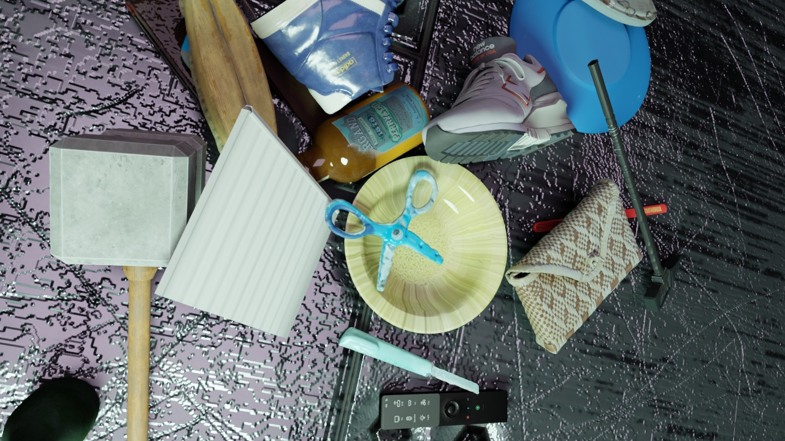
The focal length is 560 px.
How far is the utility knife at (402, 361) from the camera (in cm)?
59.1
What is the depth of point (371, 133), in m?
0.534
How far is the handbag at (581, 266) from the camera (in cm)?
65.1
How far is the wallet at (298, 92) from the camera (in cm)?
57.6
